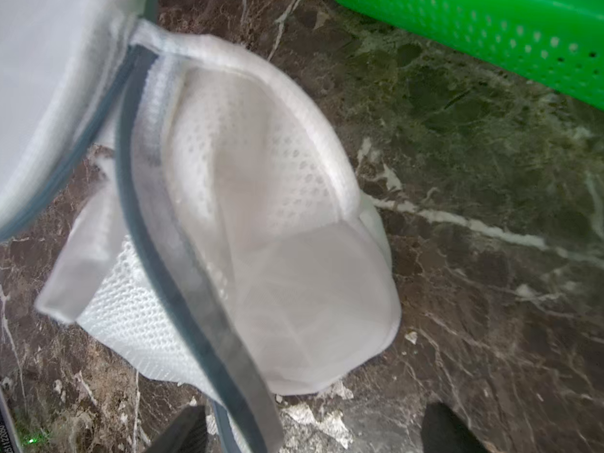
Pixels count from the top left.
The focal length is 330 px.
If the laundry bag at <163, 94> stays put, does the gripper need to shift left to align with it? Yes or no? yes
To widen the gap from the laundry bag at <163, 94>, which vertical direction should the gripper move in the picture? down
